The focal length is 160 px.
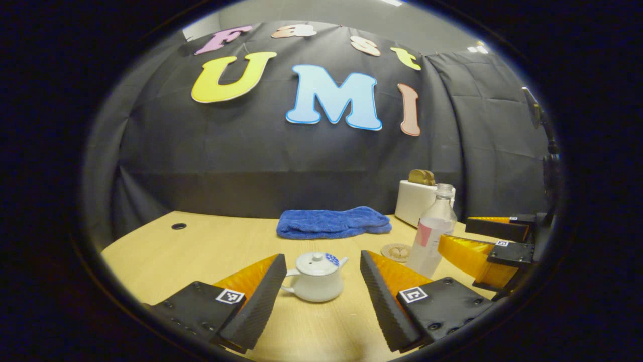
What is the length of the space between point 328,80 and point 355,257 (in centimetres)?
70.2

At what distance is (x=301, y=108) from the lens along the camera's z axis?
51.8cm

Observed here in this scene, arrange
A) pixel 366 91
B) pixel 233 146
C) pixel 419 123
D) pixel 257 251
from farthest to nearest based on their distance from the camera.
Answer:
1. pixel 419 123
2. pixel 366 91
3. pixel 233 146
4. pixel 257 251

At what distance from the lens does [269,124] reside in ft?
1.66

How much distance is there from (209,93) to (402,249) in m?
0.89

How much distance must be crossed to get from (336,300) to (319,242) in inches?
8.63

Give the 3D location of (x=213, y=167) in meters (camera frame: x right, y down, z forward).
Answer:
(-0.388, -0.079, 0.481)

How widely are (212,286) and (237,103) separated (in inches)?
24.92

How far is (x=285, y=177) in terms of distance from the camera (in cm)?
54.6

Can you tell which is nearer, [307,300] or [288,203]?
[307,300]

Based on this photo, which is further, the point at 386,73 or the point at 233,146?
the point at 386,73

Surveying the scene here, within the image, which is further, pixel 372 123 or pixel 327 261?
pixel 372 123

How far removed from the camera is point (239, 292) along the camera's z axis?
0.208ft

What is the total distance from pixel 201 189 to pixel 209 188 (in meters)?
0.04

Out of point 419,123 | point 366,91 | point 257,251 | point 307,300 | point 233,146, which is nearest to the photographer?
point 307,300

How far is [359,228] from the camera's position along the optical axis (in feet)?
1.52

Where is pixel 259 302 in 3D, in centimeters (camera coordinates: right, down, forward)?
(-3.6, 7.6, 6.5)

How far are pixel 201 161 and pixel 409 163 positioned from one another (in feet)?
2.84

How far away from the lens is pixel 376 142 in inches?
23.50

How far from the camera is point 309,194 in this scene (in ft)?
1.89

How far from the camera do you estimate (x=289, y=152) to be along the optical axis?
1.754 ft

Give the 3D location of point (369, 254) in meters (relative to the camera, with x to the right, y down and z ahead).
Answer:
(0.045, 0.071, 0.132)

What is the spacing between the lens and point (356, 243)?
0.40 m
